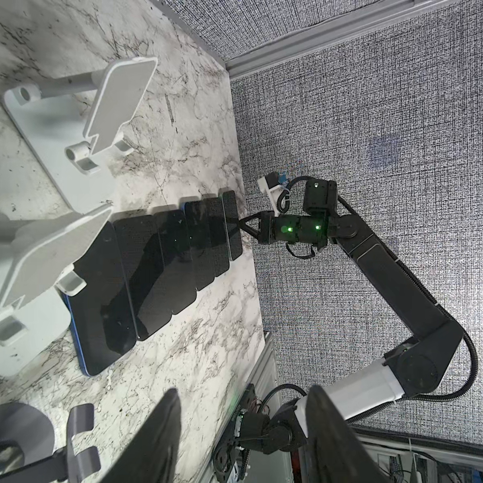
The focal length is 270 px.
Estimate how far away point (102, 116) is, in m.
0.218
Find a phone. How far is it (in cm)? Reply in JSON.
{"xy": [101, 310], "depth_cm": 29.0}
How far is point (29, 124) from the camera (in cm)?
23.8
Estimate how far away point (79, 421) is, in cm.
22.2
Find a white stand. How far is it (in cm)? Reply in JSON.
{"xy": [66, 131], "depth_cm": 26.9}
